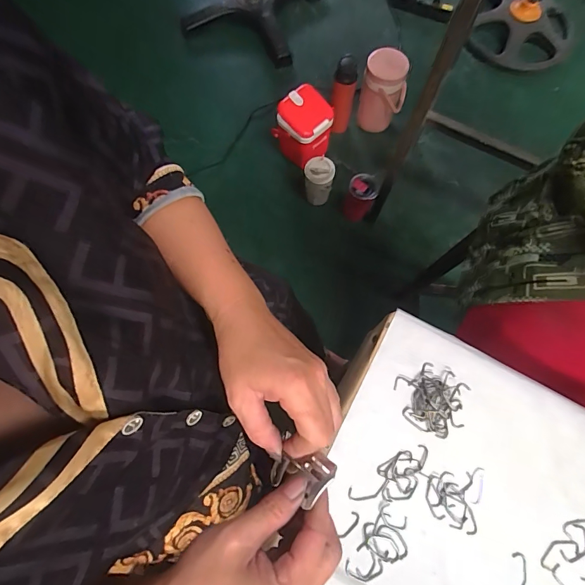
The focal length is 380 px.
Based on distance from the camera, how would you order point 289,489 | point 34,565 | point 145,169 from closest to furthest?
1. point 34,565
2. point 289,489
3. point 145,169

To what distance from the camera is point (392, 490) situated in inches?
14.97

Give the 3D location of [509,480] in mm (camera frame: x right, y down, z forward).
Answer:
(219, 190, 387)

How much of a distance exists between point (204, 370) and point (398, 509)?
239 millimetres

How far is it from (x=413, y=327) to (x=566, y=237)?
0.832ft

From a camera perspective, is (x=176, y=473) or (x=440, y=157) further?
(x=440, y=157)

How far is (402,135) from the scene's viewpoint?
1.383 meters

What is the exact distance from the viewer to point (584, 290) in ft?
1.537

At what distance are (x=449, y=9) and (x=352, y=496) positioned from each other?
217.9 cm

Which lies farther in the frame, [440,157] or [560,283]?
[440,157]

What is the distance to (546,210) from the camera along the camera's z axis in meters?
0.529

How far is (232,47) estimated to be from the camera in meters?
1.714

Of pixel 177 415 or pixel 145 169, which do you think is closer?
pixel 177 415

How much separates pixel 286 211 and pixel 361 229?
0.301 m

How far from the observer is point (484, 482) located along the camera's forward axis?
38.5cm

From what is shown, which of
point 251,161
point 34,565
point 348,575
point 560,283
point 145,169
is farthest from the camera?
point 251,161

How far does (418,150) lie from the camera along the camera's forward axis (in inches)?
59.60

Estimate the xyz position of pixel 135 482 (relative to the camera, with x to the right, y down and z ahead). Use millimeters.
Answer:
(-101, 122, 247)

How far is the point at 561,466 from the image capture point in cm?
39.0

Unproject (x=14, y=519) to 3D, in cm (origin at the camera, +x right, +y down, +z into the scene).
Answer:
(-12.5, 10.2, 17.3)

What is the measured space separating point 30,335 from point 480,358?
0.413 m

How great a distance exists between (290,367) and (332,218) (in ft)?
3.991

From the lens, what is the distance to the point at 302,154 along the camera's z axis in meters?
1.308
